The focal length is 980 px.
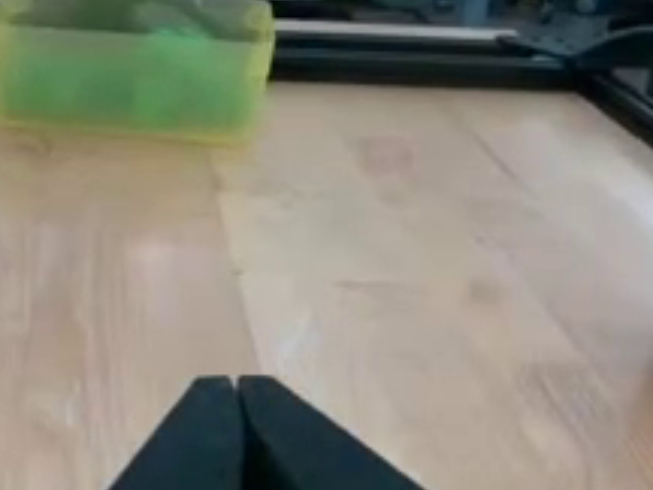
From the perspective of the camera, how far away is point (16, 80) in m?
0.55

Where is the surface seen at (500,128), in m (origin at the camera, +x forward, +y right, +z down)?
(0.695, 0.112, -0.078)

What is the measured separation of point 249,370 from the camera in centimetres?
39.0

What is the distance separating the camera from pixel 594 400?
16.11 inches

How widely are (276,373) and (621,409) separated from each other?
0.13 m

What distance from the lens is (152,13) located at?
638mm

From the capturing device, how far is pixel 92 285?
42.9 cm

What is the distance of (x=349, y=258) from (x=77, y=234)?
134mm

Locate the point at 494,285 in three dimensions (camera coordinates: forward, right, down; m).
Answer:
(0.486, 0.076, 0.019)

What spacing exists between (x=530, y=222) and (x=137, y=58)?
0.767 feet

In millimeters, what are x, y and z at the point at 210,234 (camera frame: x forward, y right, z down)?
(493, -60, -5)

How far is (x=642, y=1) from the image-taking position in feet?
13.11

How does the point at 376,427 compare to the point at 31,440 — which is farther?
the point at 376,427

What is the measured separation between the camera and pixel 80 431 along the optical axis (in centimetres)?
33.7

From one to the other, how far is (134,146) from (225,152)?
0.06 meters

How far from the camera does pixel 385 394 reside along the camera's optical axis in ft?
1.28

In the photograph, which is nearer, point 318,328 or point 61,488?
point 61,488

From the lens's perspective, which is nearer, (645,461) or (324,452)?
(324,452)

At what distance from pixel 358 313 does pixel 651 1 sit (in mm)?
3744

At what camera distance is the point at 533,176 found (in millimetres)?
620

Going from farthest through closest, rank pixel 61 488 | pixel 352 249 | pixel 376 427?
1. pixel 352 249
2. pixel 376 427
3. pixel 61 488

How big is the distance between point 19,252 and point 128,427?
0.457 feet

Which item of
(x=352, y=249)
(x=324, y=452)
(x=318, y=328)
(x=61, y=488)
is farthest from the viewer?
(x=352, y=249)
